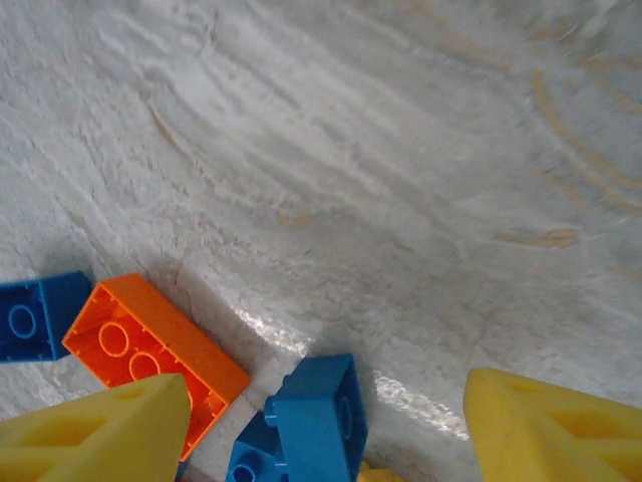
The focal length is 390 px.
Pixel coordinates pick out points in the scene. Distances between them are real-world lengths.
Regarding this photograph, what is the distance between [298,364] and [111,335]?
70 millimetres

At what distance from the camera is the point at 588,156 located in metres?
0.116

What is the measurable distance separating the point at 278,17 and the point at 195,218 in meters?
0.079

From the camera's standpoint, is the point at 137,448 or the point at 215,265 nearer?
the point at 137,448

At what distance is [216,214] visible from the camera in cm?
14.9

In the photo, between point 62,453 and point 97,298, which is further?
point 97,298

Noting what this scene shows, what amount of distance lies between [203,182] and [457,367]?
0.114m

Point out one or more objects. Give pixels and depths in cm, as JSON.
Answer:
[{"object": "blue brick", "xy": [316, 417], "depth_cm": 11.3}, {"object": "orange brick", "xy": [150, 351], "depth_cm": 13.8}]

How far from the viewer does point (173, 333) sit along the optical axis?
0.460 ft

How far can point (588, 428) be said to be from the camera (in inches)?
2.79

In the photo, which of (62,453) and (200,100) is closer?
(62,453)

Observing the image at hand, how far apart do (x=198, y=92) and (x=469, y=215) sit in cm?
10.7

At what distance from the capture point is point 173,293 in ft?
0.518

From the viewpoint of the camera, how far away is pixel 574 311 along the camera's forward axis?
4.80 inches

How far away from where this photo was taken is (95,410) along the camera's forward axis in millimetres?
72

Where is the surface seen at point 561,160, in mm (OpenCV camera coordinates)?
(73, -25, 118)

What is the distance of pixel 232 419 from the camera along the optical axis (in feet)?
0.516

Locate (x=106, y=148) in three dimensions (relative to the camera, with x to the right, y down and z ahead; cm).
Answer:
(-8.8, -3.8, 15.8)
